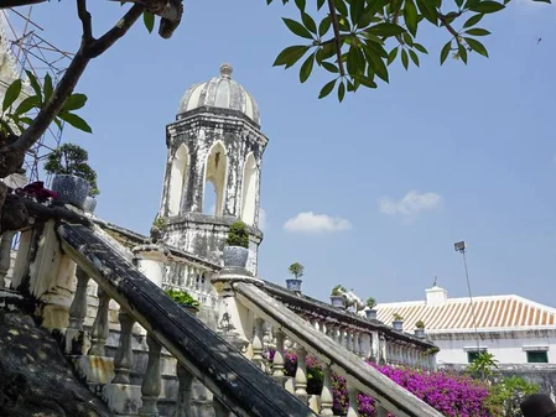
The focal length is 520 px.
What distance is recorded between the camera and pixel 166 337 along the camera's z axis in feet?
9.20

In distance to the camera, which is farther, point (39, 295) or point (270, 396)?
point (39, 295)

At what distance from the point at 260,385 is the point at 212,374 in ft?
0.82

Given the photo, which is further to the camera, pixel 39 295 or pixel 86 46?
pixel 39 295

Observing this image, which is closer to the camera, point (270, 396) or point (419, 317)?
point (270, 396)

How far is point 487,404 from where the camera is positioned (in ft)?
30.3

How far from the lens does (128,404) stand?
2856 mm

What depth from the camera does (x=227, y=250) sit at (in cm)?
564

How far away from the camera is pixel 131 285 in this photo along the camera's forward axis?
9.84 ft

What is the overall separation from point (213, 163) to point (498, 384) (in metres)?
10.8

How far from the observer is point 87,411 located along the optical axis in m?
2.60

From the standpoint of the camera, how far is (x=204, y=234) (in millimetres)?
15969

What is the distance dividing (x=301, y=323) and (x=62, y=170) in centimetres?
356

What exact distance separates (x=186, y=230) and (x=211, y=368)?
13.6 m

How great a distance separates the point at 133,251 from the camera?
698 cm

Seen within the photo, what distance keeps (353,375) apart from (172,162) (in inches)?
556

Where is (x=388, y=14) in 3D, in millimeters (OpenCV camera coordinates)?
(718, -1272, 3423)

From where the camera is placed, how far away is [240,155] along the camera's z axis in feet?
57.0

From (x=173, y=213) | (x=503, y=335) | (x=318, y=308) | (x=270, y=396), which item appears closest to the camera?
(x=270, y=396)

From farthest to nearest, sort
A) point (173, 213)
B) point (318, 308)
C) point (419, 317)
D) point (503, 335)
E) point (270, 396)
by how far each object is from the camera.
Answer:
point (419, 317), point (503, 335), point (173, 213), point (318, 308), point (270, 396)

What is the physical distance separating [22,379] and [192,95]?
1666cm

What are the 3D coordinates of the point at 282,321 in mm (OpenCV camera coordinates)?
(41, 999, 4594)

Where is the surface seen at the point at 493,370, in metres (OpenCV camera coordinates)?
(6.84, 5.17, 16.83)
